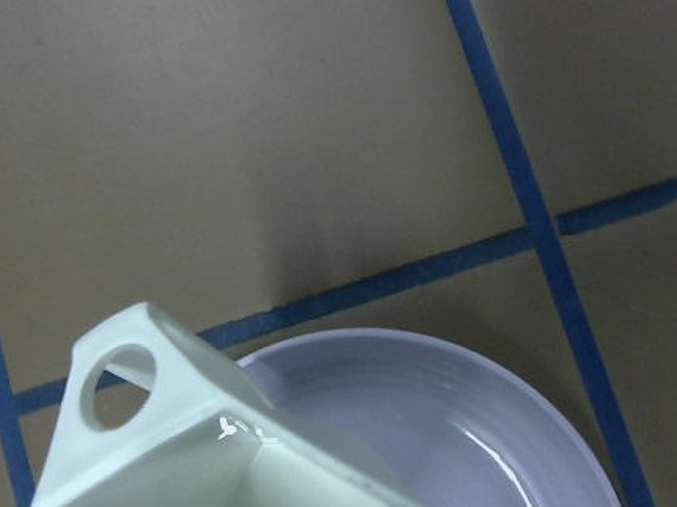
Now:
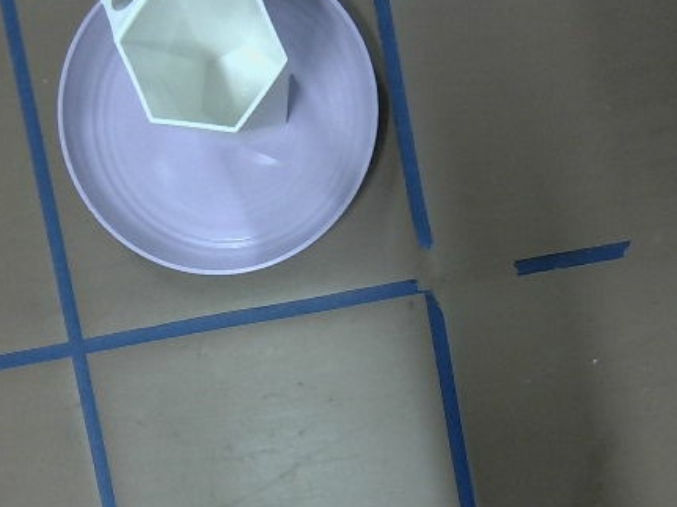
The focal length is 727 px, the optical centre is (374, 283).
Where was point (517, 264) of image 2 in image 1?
out of view
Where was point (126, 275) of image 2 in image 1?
out of view
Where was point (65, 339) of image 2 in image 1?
out of view
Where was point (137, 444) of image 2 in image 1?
out of view
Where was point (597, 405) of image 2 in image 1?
out of view
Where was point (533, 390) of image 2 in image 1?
out of view
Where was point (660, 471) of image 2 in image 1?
out of view
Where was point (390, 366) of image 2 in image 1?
out of view
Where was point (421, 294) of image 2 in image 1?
out of view
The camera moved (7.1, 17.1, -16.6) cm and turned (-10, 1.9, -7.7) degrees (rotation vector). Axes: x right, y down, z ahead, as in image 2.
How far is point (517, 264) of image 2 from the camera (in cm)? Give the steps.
Same point in image 1: out of view, so can't triangulate
Depth by eye ≈ 47.3 cm
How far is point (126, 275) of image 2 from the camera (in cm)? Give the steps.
Same point in image 1: out of view, so can't triangulate
Depth by eye ≈ 48.3 cm
